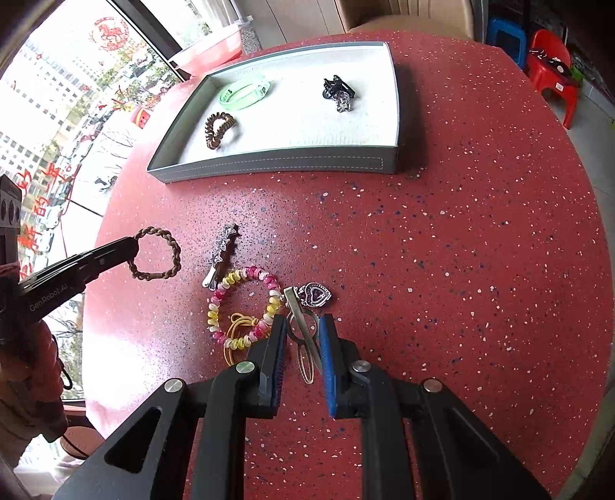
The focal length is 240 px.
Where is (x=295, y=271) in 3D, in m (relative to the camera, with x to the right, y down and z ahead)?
(-0.004, 0.007, 0.185)

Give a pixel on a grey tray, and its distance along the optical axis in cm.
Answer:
[277, 165], 20.5 cm

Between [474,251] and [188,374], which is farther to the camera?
[188,374]

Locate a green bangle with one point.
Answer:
[244,94]

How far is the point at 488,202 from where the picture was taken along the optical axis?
0.15m

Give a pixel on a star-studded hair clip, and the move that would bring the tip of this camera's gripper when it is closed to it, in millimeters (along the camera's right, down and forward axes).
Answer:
[221, 250], offset (-72, -47, 73)

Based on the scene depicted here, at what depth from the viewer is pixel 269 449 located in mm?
151

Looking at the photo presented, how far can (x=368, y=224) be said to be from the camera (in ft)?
0.58

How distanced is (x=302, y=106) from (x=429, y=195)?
0.17m

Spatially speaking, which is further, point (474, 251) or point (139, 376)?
point (139, 376)

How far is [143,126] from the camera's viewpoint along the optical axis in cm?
79.8

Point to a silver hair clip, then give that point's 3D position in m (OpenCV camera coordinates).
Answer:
[304, 331], at (0.002, 0.038, 0.127)

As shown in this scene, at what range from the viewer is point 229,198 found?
0.23m

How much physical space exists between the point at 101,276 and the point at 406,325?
16.56 inches

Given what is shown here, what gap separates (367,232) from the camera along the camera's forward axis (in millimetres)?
176

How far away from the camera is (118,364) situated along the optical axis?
0.23 m

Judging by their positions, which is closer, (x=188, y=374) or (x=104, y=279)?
(x=188, y=374)

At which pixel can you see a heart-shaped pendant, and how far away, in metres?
(317, 295), 0.171 metres

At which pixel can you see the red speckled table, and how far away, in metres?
(461, 250), 0.149 metres

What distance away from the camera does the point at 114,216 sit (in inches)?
12.16

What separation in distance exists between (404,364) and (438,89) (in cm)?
29.8

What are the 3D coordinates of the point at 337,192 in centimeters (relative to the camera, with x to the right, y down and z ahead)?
(3.0, -5.9, 19.2)

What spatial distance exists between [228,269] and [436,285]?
0.563ft
